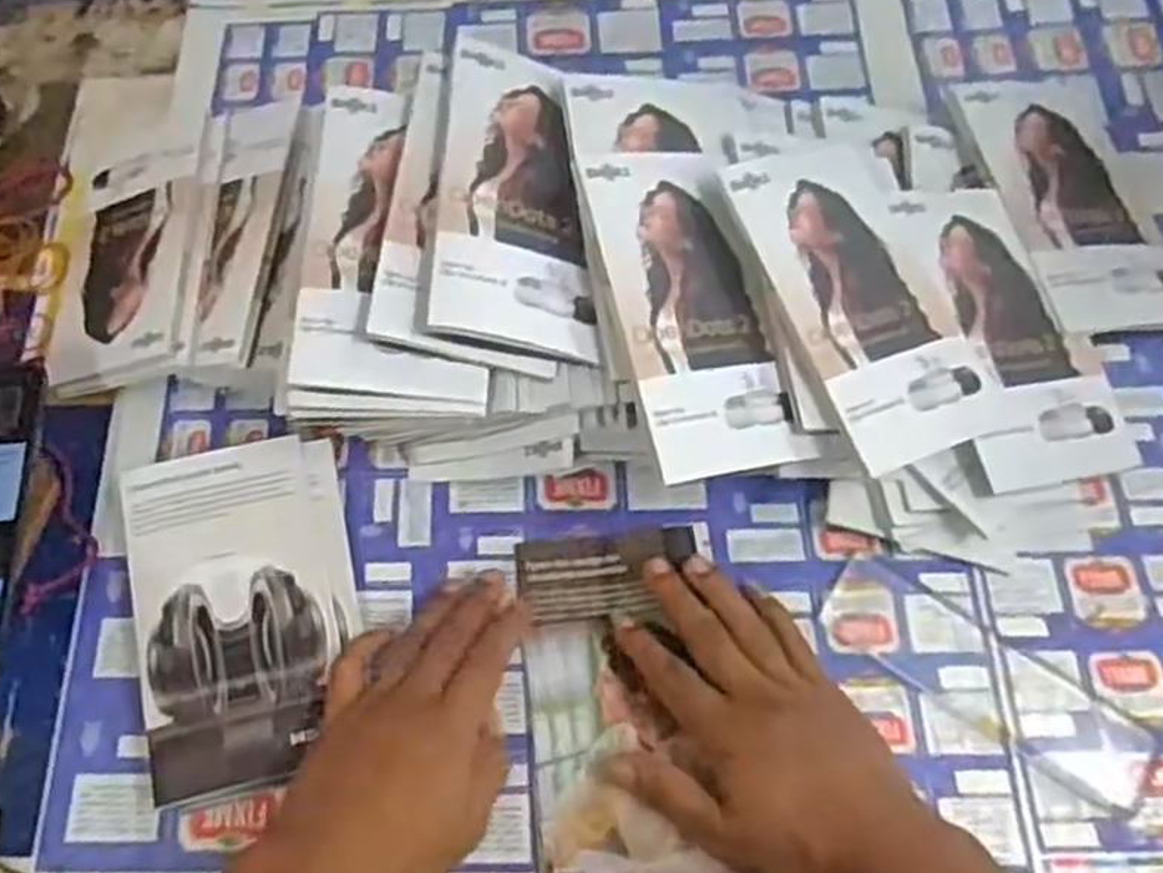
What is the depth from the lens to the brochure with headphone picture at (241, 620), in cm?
54.1
